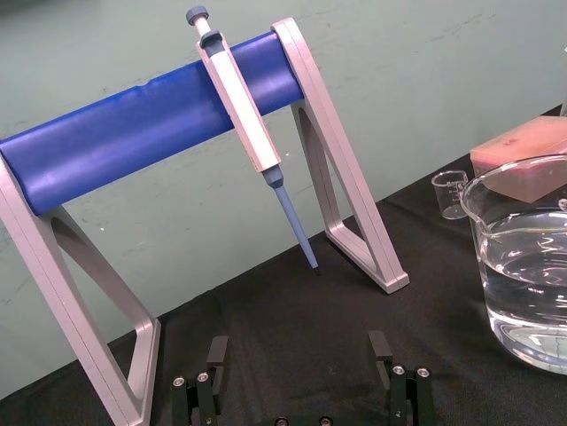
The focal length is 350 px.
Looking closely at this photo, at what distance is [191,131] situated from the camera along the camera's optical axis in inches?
13.13

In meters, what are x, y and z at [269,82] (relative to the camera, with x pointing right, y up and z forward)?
(-0.016, 0.125, 0.336)

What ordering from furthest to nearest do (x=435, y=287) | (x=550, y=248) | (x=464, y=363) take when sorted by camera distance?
1. (x=435, y=287)
2. (x=464, y=363)
3. (x=550, y=248)

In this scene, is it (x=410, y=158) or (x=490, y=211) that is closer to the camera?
(x=490, y=211)

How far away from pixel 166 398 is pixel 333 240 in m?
0.268

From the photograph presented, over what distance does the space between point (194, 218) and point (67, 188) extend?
18.04 inches

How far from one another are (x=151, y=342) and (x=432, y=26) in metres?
0.871

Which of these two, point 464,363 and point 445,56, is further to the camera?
point 445,56

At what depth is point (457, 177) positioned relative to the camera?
404mm

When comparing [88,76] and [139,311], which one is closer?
[139,311]

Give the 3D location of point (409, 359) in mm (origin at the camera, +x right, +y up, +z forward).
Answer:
(102, -121, 290)

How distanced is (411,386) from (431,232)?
0.297 meters

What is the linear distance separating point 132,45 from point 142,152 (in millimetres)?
410

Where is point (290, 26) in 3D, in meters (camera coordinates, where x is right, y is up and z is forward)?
(0.003, 0.179, 0.335)

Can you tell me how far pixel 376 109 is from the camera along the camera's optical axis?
828 millimetres

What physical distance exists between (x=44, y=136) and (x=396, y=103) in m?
0.743

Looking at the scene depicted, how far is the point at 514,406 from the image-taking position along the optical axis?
0.229 metres

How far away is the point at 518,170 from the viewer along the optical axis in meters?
0.246

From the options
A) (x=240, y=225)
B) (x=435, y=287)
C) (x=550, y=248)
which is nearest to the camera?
(x=550, y=248)

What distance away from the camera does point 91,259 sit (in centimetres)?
38.4

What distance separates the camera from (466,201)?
0.244 metres

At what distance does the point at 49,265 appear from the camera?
0.301m

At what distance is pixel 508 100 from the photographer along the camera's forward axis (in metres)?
0.958
